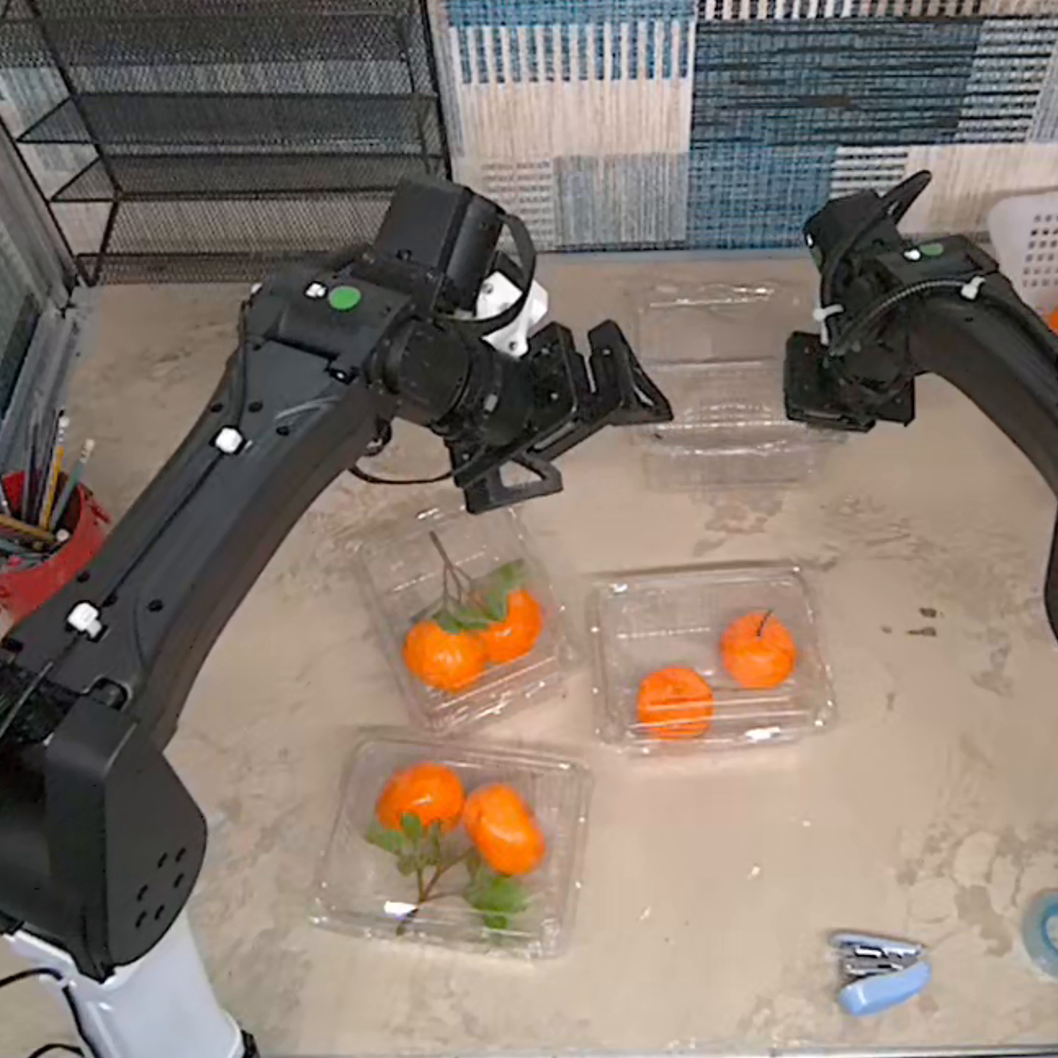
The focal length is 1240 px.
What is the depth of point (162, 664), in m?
0.474
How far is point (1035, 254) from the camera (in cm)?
115.8
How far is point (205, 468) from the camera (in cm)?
52.6
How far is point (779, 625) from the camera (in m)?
0.933
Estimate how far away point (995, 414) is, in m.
0.738
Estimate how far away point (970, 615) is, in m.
0.984
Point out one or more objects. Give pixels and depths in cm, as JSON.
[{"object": "orange in middle container", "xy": [674, 702], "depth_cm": 88.8}]
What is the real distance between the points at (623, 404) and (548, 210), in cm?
56.2
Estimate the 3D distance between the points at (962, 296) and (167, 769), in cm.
52.7
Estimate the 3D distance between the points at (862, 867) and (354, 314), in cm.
55.0
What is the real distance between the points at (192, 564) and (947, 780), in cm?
62.1
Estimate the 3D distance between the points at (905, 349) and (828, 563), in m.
0.270
